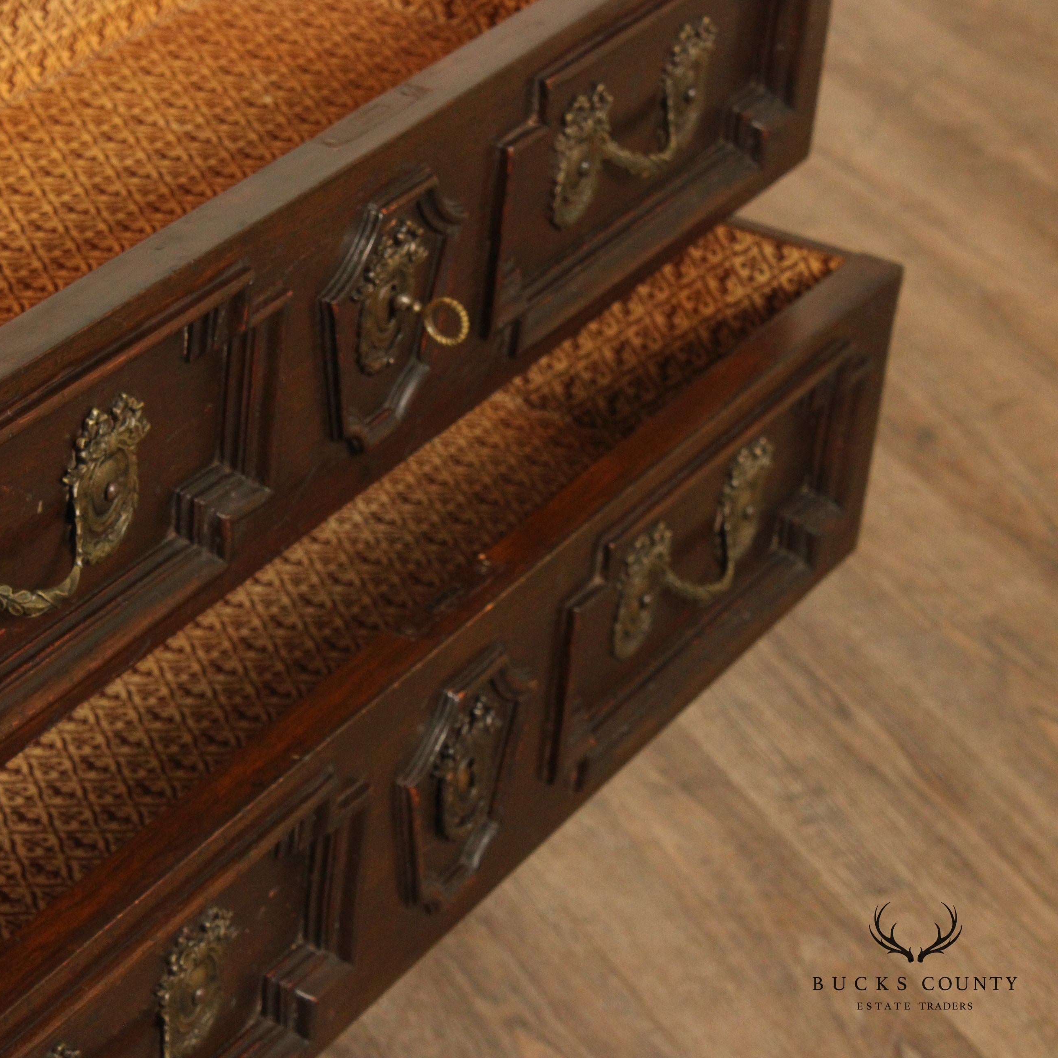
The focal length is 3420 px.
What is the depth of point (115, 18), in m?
2.080
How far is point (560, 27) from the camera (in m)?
1.728
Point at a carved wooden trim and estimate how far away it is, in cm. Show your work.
Pixel: (755, 577)
Edges: (547, 775), (869, 365)
Apparent span = √((869 - 547)² + (775 - 365)²) = 521 px
Physical span ≈ 30.9 cm
Depth = focal length × physical span / apparent span = 3420 × 30.9 / 521 = 202.8 cm
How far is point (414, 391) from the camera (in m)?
1.752
